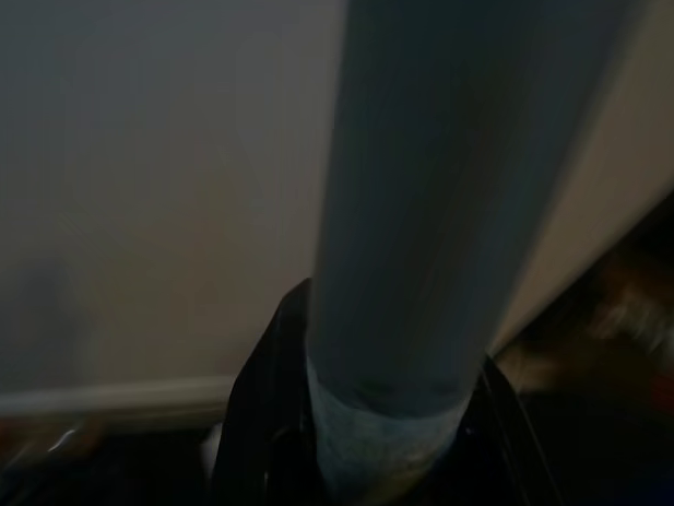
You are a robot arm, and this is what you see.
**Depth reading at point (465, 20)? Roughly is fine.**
5 centimetres.

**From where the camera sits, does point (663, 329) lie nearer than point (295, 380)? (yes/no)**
No.

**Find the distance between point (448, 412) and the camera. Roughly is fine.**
6 centimetres.

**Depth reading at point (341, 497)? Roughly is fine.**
7 centimetres.

